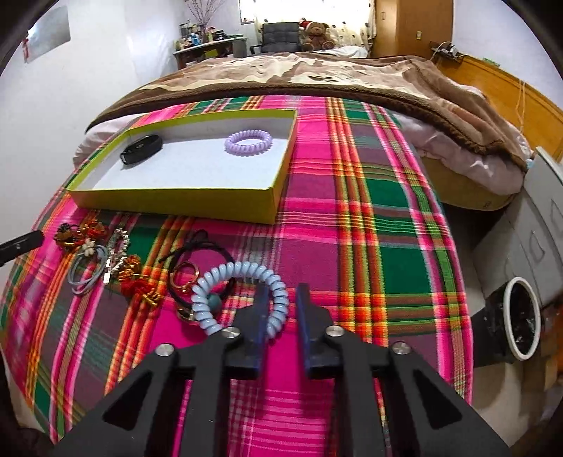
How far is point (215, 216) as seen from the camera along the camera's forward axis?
0.527 feet

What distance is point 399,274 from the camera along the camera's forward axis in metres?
0.129

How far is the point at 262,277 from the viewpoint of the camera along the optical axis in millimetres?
129

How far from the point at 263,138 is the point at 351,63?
1451 mm

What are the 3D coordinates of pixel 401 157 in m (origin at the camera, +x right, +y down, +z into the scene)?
(0.140, -0.091, 0.210)

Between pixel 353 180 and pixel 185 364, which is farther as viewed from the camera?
pixel 353 180

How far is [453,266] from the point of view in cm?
12.7

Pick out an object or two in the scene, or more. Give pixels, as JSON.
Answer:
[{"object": "pale blue coil band", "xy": [243, 299]}]

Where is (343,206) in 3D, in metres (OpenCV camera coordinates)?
(0.051, -0.024, 0.168)

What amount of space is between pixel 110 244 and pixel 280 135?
0.721 feet

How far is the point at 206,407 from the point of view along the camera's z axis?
4.1 cm

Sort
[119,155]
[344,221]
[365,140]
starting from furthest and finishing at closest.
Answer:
[119,155] > [365,140] > [344,221]

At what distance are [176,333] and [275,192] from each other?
0.372 feet

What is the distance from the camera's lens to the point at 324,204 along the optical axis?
17.0 cm

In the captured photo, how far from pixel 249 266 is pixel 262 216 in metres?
0.040

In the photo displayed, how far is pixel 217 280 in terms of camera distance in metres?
0.125

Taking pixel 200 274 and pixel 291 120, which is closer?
pixel 200 274

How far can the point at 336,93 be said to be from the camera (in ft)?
1.375
